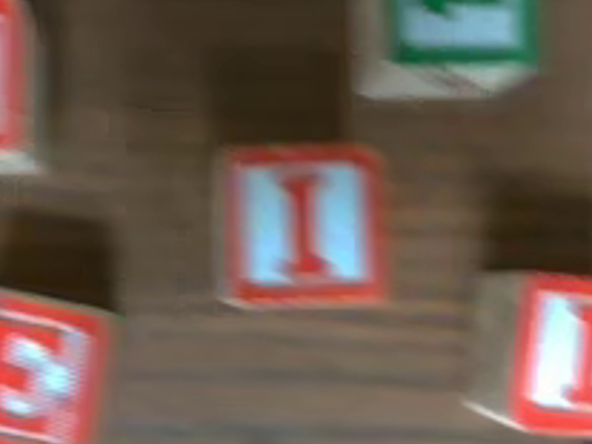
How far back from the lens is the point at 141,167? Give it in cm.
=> Roughly 20.3 cm from the viewpoint.
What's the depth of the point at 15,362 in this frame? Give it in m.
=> About 0.168 m from the camera.
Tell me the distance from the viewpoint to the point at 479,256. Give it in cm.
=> Estimated at 21.1 cm.
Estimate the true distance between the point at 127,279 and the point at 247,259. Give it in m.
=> My estimate is 0.039 m.
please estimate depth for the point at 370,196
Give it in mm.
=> The depth is 178 mm.
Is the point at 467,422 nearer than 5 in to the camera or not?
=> No
